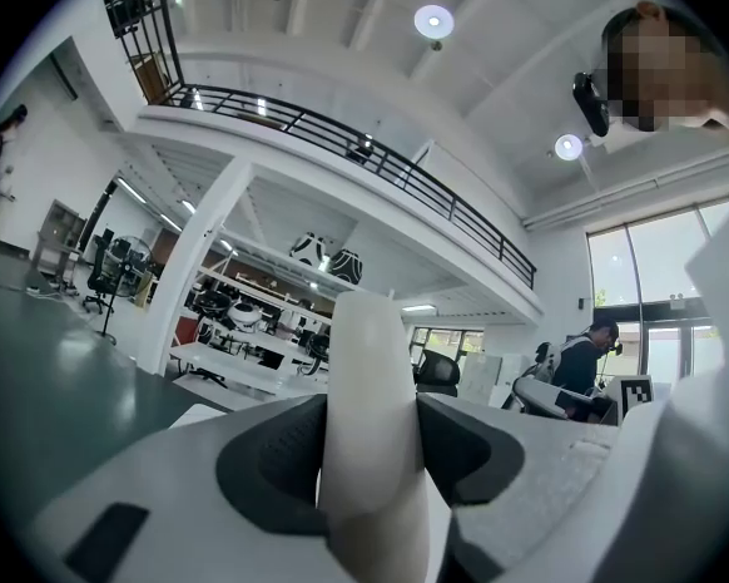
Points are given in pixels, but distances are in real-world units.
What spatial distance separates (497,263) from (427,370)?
7.788 ft

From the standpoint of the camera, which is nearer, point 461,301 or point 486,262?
point 486,262

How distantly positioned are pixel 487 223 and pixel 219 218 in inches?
146.63

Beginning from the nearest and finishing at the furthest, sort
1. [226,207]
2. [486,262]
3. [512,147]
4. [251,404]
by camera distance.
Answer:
1. [226,207]
2. [251,404]
3. [486,262]
4. [512,147]

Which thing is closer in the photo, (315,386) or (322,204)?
(315,386)

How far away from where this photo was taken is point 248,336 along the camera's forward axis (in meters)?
1.58

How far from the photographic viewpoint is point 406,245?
2.22 metres

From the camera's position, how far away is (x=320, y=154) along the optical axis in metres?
1.73

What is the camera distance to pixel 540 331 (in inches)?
106.51

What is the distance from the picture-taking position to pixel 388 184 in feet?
6.37

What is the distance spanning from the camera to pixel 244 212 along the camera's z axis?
297.5 centimetres

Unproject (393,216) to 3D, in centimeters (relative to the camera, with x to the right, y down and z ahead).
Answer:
(32.2, -83.9, 200.5)

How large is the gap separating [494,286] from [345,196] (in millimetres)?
2344

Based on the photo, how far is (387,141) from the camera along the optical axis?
4268mm

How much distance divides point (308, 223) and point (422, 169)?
197.9cm

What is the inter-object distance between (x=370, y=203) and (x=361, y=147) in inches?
42.46

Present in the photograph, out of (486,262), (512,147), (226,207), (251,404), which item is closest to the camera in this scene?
(226,207)

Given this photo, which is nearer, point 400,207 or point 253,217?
point 400,207

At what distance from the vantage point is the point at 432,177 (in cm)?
247.7

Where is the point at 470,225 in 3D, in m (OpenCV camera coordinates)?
(1.712, -1.097, 2.737)

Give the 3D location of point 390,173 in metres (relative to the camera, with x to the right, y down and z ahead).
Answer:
(0.335, -1.597, 2.310)

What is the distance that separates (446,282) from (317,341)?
234.6cm

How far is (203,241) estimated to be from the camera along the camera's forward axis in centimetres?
144.3
